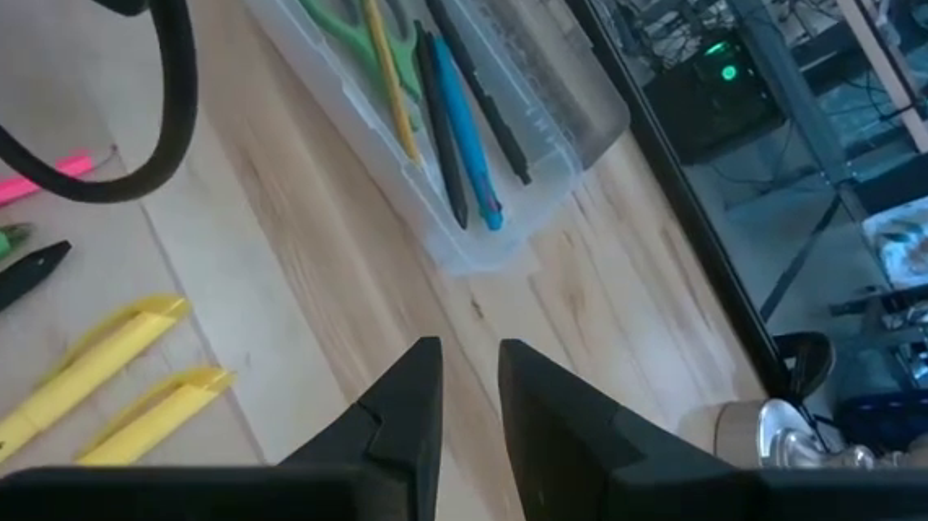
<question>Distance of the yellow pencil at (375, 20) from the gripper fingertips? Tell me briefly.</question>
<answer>Around 259 mm, I'd say.</answer>
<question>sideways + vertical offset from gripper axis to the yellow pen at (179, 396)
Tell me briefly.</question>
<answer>Roughly 98 mm to the left and 54 mm down.</answer>
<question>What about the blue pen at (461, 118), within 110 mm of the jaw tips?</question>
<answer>Nope.</answer>
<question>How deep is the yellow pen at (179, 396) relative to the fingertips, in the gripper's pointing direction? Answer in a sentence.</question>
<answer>I'd say 66 mm.</answer>
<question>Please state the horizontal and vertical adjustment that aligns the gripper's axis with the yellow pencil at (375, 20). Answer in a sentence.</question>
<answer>To center the yellow pencil at (375, 20) on the tool axis, the gripper moves 38 mm to the left and 83 mm up.</answer>
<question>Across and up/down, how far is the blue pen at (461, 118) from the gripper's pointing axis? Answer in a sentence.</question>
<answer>To line the gripper up with the blue pen at (461, 118) in its own frame, it should move 13 mm to the right and 28 mm up.</answer>
